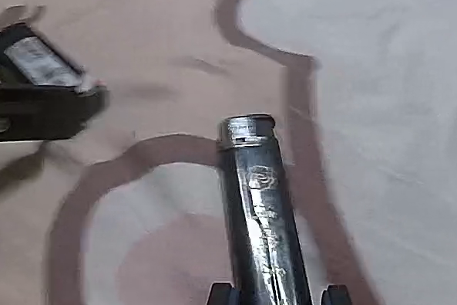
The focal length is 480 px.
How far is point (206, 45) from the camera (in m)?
0.192
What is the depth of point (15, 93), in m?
0.129
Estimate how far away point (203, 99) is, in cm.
16.8
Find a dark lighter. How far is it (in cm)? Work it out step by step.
Position in the image: (267, 219)
Endpoints: (229, 247), (298, 237)
Apparent size = √((298 - 229)² + (247 - 237)²) = 70 px
Actual size ≈ 1.8 cm
Depth = focal length · actual size / apparent size = 480 · 1.8 / 70 = 12.3 cm
